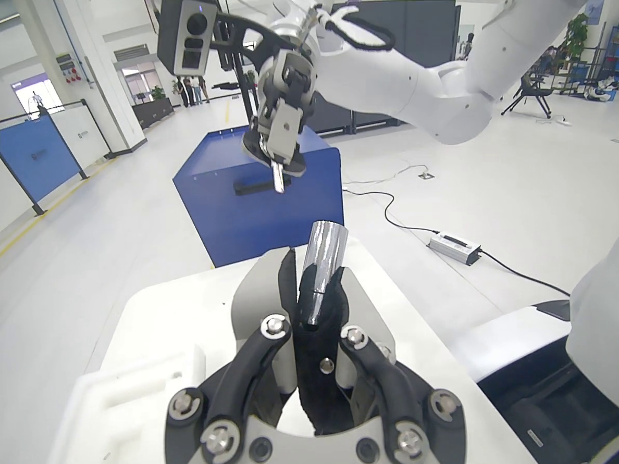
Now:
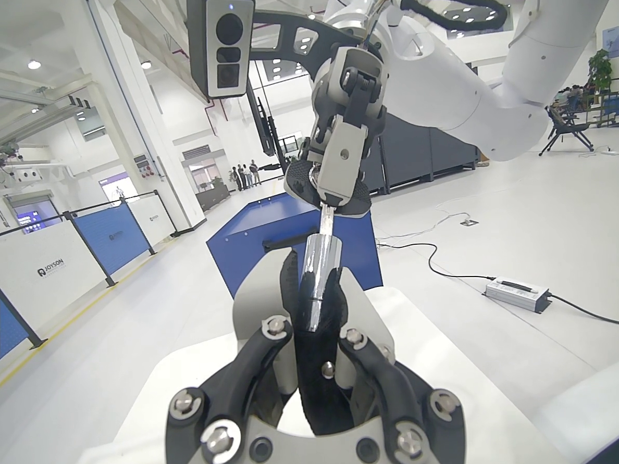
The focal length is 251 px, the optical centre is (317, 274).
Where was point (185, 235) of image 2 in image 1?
[121, 157]
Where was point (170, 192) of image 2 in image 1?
[102, 104]
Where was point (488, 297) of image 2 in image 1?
[430, 248]
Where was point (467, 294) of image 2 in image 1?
[414, 244]
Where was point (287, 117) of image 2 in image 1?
hidden
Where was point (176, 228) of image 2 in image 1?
[110, 149]
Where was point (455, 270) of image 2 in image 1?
[407, 221]
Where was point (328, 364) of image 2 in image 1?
moved
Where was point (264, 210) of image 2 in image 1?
[227, 143]
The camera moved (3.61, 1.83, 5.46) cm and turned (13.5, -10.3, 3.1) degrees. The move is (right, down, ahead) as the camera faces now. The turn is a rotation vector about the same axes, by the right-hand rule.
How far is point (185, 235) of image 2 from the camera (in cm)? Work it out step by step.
Same point in image 1: (121, 157)
Lens distortion: too large to triangulate
Depth by eye ≈ 576.4 cm
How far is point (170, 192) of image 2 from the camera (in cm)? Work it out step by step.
Same point in image 1: (102, 104)
Lens distortion: too large to triangulate
Depth by eye ≈ 557.0 cm
